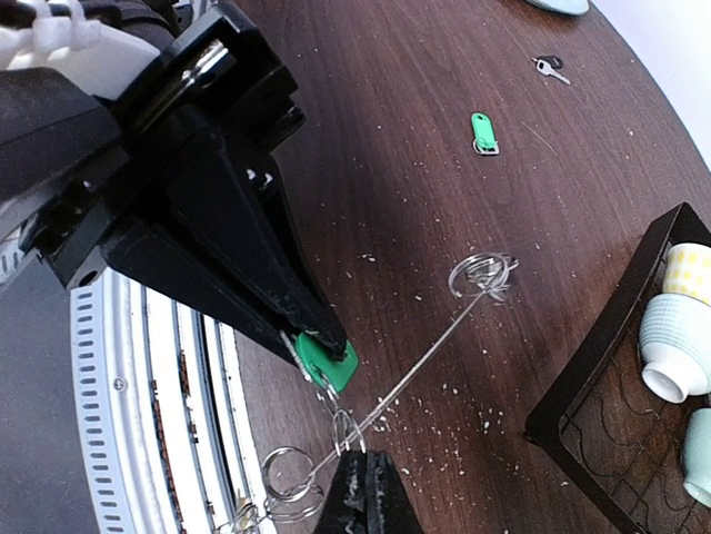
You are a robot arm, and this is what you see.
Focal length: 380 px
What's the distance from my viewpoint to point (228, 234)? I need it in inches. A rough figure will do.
4 in.
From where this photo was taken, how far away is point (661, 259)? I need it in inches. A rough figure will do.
13 in.
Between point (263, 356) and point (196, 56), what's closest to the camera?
Point (196, 56).
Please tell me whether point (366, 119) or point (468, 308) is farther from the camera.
Point (366, 119).
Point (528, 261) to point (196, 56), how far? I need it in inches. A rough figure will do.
13 in.
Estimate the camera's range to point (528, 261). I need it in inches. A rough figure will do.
13 in.
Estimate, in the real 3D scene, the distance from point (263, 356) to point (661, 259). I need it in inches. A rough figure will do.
16 in.
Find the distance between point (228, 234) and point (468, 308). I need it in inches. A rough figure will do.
10 in.
